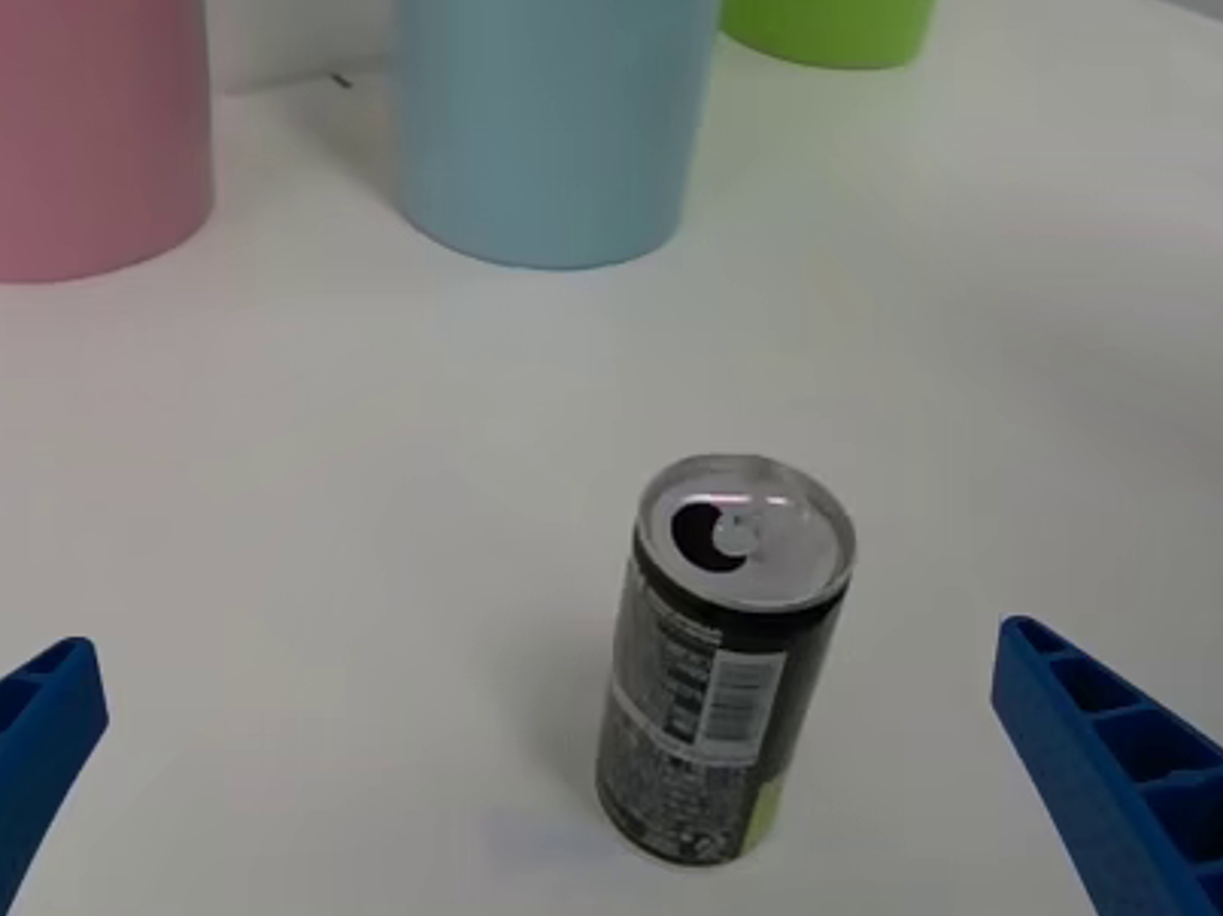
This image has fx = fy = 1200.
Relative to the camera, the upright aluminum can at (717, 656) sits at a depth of 10.7 inches.
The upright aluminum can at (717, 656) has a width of 2.0 inches.
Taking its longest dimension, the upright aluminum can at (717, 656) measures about 4.5 inches.
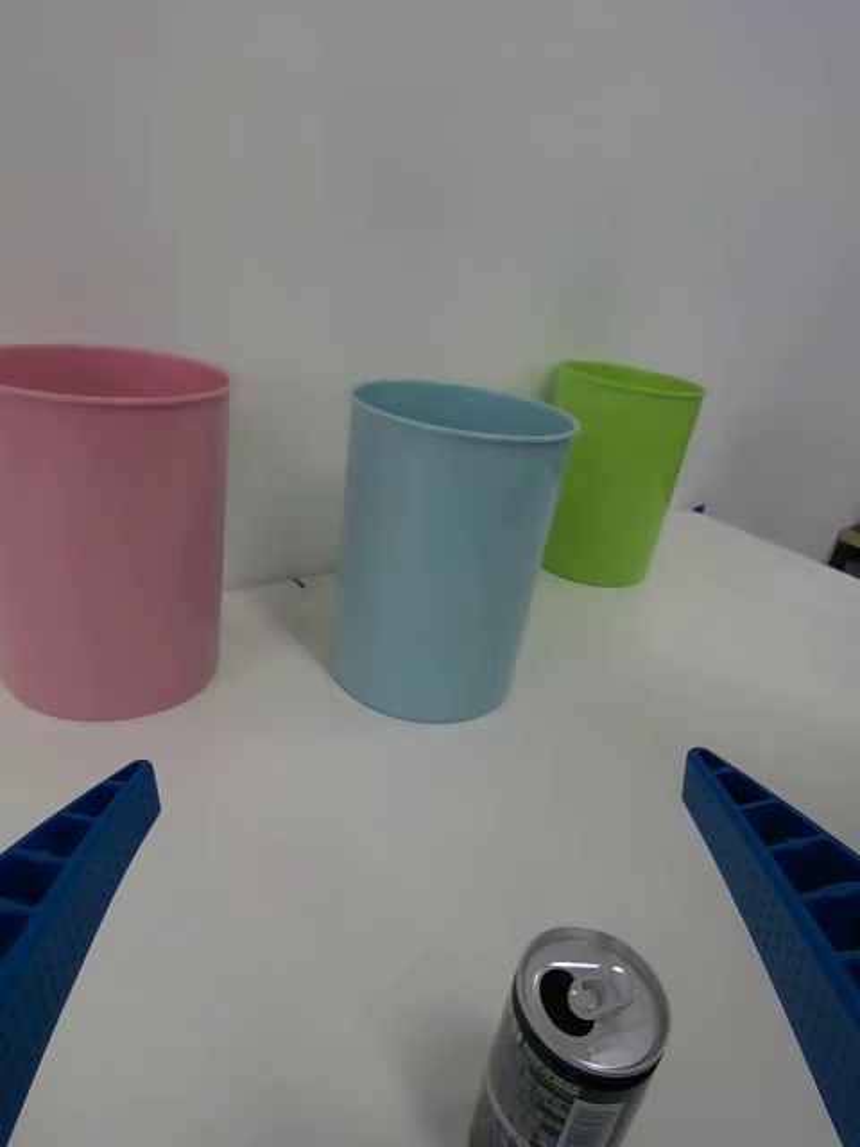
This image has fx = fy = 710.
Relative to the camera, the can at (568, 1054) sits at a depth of 8.7 inches.
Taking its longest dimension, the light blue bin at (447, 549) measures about 10.6 inches.
